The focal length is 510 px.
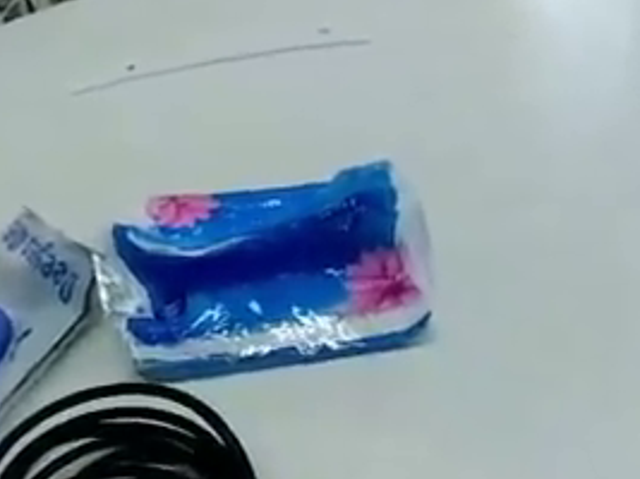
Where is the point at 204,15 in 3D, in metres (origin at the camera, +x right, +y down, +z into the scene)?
(-0.126, -0.285, 0.586)

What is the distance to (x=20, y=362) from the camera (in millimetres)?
194

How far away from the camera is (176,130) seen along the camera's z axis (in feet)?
1.153

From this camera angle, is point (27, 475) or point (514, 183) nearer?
point (27, 475)

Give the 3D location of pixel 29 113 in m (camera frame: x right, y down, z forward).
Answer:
(-0.278, -0.136, 0.437)

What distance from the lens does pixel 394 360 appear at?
19.2 centimetres

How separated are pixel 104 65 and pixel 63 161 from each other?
21.1 centimetres

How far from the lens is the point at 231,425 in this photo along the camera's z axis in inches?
6.91

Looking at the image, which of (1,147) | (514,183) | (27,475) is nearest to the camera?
(27,475)

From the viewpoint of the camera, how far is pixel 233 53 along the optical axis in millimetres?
455

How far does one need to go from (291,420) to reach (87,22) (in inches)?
29.92

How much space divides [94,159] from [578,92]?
0.375m

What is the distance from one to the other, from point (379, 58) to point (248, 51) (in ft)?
0.417

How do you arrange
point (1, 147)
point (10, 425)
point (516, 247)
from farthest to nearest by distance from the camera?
1. point (1, 147)
2. point (516, 247)
3. point (10, 425)

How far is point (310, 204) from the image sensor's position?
0.707 ft

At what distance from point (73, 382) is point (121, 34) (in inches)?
21.28

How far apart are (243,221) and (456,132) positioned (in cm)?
16.5

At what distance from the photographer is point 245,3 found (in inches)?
23.50

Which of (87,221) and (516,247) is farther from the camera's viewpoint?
(87,221)

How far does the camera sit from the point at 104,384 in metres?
0.192

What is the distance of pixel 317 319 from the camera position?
20.3 cm

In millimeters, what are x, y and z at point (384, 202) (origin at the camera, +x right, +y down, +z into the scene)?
(27, -16, 212)
